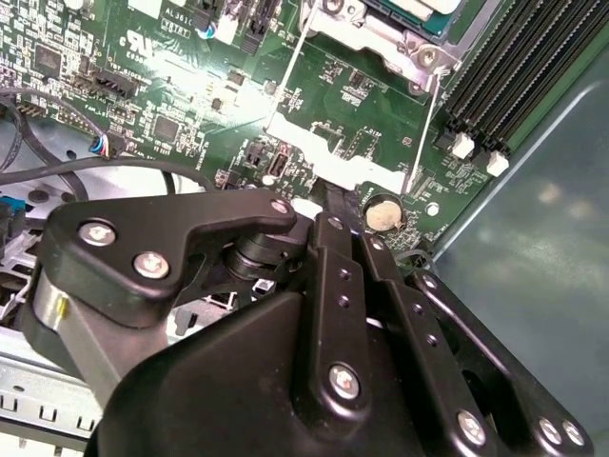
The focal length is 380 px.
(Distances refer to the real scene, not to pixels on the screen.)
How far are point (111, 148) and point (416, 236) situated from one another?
6.75 inches

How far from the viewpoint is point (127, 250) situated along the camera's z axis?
71 millimetres

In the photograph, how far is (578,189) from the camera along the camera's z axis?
0.15 m

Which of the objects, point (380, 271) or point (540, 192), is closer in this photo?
point (380, 271)

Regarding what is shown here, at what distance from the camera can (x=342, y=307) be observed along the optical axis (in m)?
0.08

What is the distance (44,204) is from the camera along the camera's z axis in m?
0.23

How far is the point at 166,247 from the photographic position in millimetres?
77

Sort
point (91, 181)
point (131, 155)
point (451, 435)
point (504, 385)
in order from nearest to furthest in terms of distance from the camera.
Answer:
1. point (451, 435)
2. point (504, 385)
3. point (131, 155)
4. point (91, 181)

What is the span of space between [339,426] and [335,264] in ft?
0.14

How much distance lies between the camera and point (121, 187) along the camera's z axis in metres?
0.23

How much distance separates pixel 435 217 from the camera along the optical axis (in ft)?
0.70

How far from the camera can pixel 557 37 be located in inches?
6.24

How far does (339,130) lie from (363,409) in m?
0.15

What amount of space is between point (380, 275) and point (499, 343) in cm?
3.7

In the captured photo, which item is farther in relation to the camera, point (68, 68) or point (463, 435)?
point (68, 68)

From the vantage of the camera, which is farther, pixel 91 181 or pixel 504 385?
pixel 91 181

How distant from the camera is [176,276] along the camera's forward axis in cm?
7.2

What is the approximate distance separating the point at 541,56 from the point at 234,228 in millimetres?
156

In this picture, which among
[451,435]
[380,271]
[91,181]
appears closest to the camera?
[451,435]

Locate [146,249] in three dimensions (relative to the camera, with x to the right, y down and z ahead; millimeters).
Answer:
(-31, 5, 73)

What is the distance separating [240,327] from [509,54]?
16.5cm

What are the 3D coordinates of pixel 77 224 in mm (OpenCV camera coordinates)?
(-42, 0, 70)

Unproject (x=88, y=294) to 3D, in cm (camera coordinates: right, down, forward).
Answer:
(-3.8, 1.2, 6.7)
